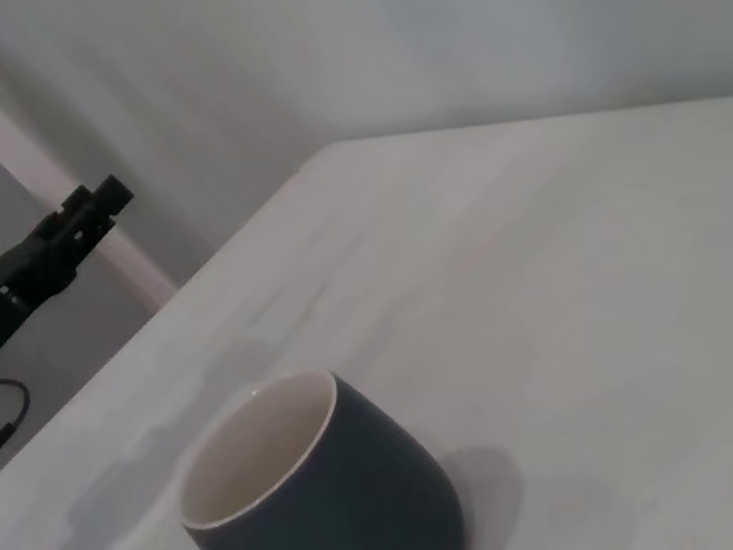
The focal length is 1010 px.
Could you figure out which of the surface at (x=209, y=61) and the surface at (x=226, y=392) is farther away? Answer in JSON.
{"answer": "surface at (x=209, y=61)"}
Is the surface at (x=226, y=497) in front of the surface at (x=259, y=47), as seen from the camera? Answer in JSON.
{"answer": true}
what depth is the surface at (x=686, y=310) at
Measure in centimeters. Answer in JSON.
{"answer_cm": 43.8}
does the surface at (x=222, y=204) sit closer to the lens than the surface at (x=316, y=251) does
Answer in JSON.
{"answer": false}
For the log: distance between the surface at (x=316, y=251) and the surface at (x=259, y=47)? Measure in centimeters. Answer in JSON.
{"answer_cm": 20.4}
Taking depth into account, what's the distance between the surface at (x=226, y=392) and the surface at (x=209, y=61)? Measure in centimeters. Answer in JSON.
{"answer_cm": 37.5}
